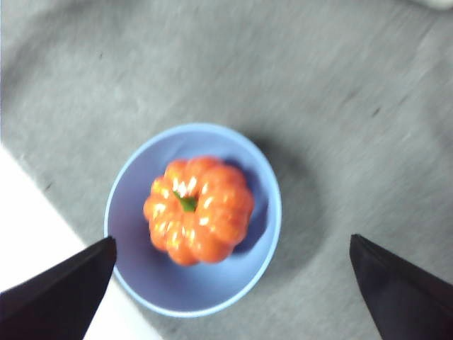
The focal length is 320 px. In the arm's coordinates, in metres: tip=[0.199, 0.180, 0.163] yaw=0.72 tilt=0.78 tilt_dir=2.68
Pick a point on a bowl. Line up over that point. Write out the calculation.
Bowl: pixel (128, 237)
Where the gripper would land: (294, 264)
Error right in the picture ~ -0.122 m
Error up in the picture ~ 0.018 m
Picture right, in the arm's axes = (cos(yaw), sin(yaw)) = (cos(0.72), sin(0.72)) = (0.752, 0.659)
Picture up, in the arm's axes = (-sin(yaw), cos(yaw)) = (-0.659, 0.752)
Move = error right * picture right + error up * picture up = -0.122 * (0.752, 0.659) + 0.018 * (-0.659, 0.752) = (-0.104, -0.067) m
Goal = tip + move = (0.199, 0.180) + (-0.104, -0.067) = (0.095, 0.113) m
Distance to move = sqrt((-0.104)**2 + (-0.067)**2) = 0.124 m
Lined up before the move (within 0.02 m)? 0.124 >= 0.02, so no
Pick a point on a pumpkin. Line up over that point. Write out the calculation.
Pumpkin: pixel (199, 208)
Where the gripper would land: (294, 264)
Error right in the picture ~ -0.053 m
Error up in the picture ~ 0.033 m
Picture right, in the arm's axes = (cos(yaw), sin(yaw)) = (cos(0.72), sin(0.72)) = (0.752, 0.659)
Picture up, in the arm's axes = (-sin(yaw), cos(yaw)) = (-0.659, 0.752)
Move = error right * picture right + error up * picture up = -0.053 * (0.752, 0.659) + 0.033 * (-0.659, 0.752) = (-0.062, -0.010) m
Goal = tip + move = (0.199, 0.180) + (-0.062, -0.010) = (0.137, 0.170) m
Distance to move = sqrt((-0.062)**2 + (-0.010)**2) = 0.063 m
Lined up before the move (within 0.02 m)? 0.063 >= 0.02, so no
